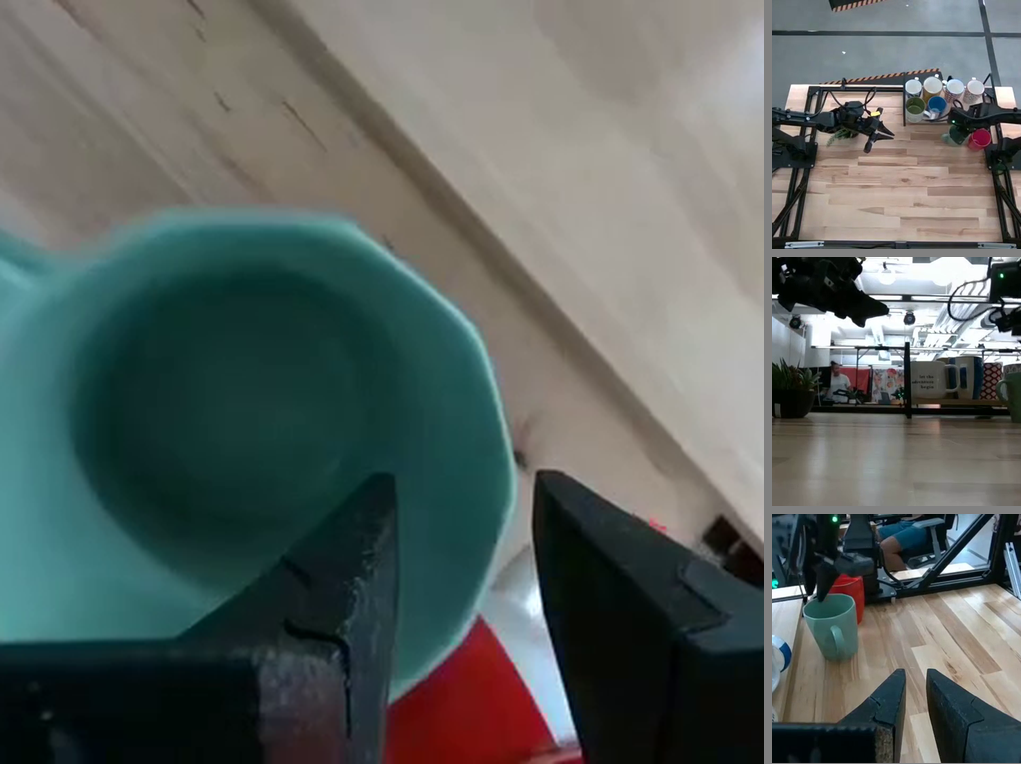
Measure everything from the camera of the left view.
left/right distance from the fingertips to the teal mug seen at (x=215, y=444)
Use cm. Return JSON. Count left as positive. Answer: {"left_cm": 5.8}
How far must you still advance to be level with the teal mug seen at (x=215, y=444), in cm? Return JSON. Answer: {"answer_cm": 5.7}
